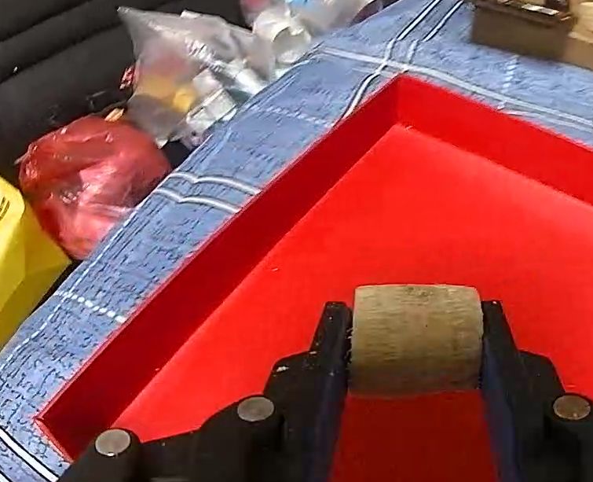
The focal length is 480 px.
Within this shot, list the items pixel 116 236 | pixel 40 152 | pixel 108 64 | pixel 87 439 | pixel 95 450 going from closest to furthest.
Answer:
pixel 95 450
pixel 87 439
pixel 116 236
pixel 40 152
pixel 108 64

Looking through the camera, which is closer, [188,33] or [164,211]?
[164,211]

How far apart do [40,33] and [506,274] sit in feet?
2.989

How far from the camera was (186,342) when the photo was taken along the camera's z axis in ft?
0.596

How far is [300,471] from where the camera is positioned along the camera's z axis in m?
0.073

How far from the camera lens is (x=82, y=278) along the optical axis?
21.0cm

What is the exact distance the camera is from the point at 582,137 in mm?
256

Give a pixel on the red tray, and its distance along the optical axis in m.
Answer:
[572, 195], 0.217 m

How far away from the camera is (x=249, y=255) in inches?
7.74

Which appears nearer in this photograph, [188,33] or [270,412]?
[270,412]

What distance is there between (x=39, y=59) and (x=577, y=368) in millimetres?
948

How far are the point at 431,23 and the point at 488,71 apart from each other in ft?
0.230

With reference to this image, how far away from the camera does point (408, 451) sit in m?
0.149

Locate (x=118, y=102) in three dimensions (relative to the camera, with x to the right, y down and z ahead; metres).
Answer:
(-0.329, -0.232, 0.801)

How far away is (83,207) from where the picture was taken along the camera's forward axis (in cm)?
58.9

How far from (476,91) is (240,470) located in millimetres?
288

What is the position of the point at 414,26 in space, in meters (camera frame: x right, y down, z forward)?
(0.085, -0.163, 0.334)

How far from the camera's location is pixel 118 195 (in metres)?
0.599
